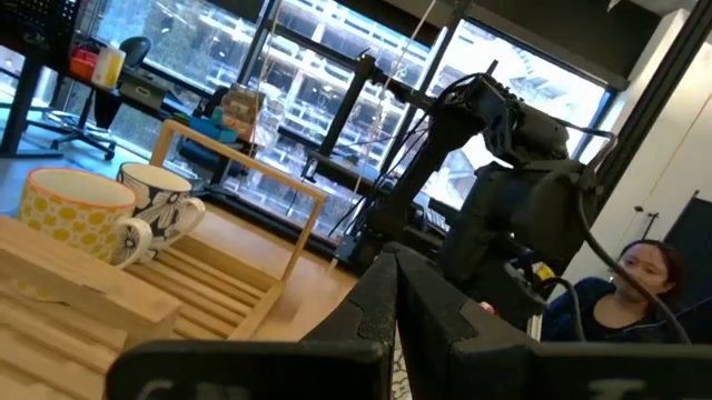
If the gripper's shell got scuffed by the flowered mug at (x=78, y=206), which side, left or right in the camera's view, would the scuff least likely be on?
right
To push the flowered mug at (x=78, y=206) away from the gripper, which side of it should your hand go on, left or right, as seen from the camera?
right
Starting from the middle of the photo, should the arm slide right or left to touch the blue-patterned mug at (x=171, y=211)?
left
